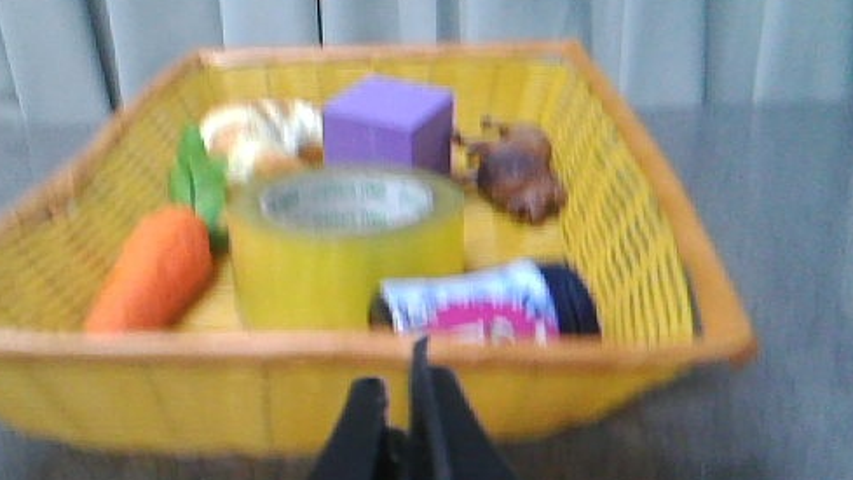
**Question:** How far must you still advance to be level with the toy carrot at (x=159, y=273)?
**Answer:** roughly 25.8 cm

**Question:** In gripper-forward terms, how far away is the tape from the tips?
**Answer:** roughly 23.6 cm

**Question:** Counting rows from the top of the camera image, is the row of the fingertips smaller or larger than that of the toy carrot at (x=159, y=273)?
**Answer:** larger

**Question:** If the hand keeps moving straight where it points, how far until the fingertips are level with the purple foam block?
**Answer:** roughly 37.3 cm

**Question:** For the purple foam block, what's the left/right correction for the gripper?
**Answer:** left 0.8 cm

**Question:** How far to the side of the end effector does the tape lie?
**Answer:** left 3.5 cm

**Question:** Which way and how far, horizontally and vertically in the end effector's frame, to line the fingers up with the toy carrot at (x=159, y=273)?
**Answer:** left 11.0 cm, down 9.6 cm

